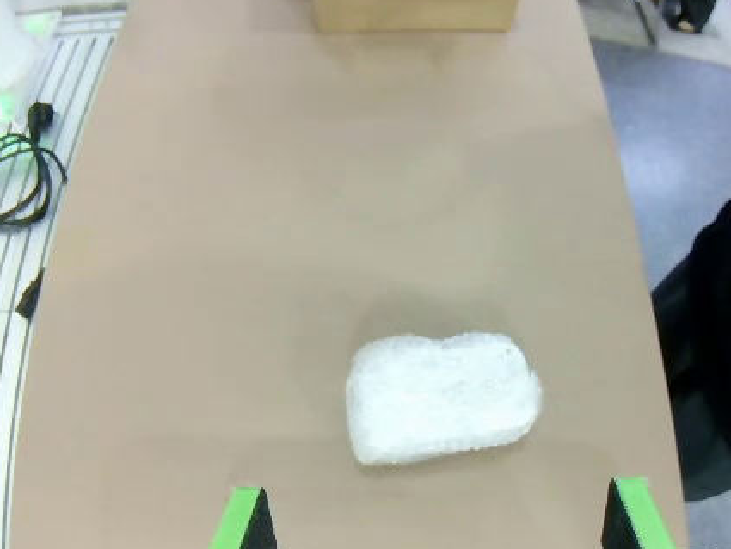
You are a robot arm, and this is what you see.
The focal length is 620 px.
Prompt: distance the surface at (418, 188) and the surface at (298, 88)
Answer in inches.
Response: They're about 7.2 inches apart.

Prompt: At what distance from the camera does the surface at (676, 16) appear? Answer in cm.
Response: Roughly 215.9 centimeters.

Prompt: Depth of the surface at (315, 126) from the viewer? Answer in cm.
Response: Around 65.1 centimeters.

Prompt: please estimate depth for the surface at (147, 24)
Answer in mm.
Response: That's 716 millimeters.

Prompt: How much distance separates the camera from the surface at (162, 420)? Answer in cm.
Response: About 50.3 centimeters from the camera.

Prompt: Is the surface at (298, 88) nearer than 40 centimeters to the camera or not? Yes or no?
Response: no

